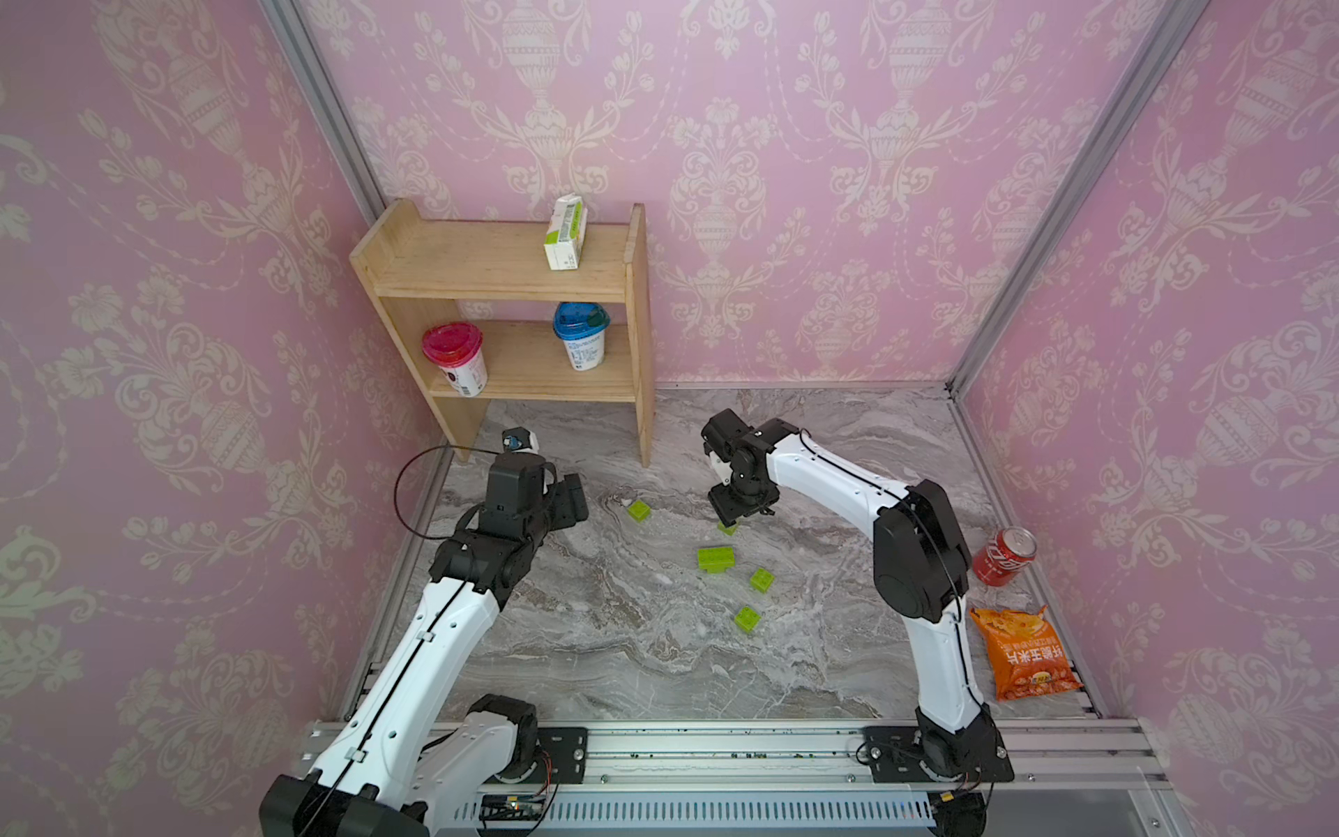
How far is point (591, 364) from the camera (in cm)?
94.5
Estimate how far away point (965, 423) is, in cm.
122.2
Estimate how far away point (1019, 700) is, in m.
0.797
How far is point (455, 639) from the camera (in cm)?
47.2
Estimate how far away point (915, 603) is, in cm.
54.4
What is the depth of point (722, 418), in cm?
78.9
